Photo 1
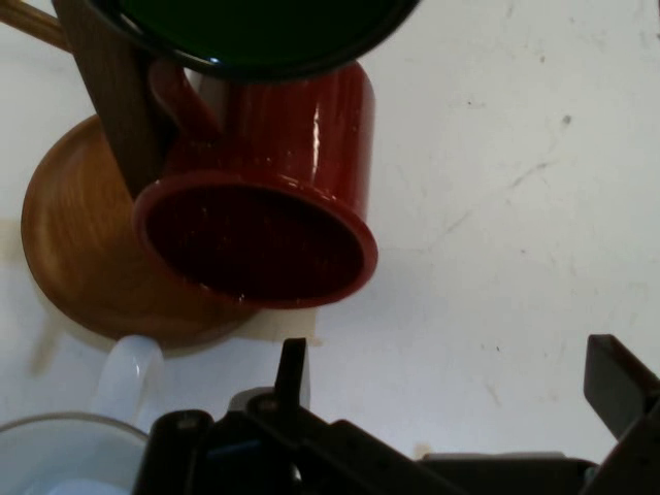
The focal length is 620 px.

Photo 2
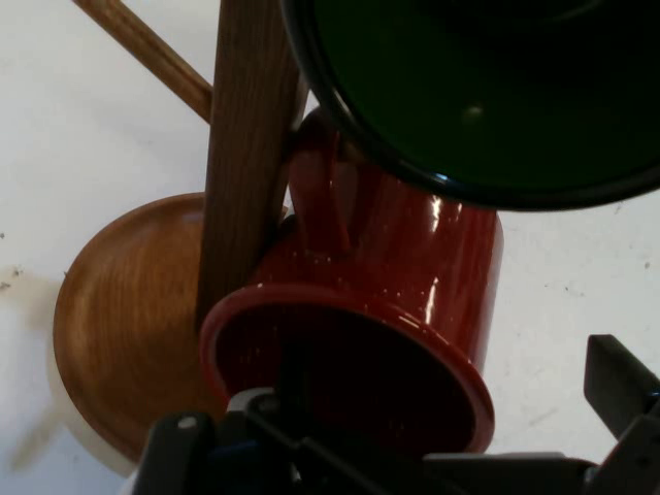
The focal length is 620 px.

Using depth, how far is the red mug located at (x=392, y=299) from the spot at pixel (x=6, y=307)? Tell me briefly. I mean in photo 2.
Around 0.202 m, point to point.
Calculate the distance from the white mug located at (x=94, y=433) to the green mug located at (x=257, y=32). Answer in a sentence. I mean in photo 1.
I get 0.148 m.
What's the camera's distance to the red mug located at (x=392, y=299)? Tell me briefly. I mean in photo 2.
About 0.183 m from the camera.
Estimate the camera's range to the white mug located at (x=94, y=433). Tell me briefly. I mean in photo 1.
Close to 0.220 m.
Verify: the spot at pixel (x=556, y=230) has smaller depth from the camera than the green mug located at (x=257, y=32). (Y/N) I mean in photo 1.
N
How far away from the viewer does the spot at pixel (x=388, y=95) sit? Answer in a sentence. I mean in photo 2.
The spot at pixel (x=388, y=95) sits about 0.131 m away.
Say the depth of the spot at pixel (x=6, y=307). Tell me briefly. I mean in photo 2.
0.293 m or so.
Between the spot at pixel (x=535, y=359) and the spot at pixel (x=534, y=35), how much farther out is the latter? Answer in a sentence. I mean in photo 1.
Depth difference is 0.097 m.
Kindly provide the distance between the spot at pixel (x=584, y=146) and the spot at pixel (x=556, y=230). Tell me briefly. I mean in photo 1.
Around 0.064 m, point to point.
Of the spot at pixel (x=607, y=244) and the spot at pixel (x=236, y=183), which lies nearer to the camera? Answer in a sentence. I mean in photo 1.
The spot at pixel (x=236, y=183) sits closer.
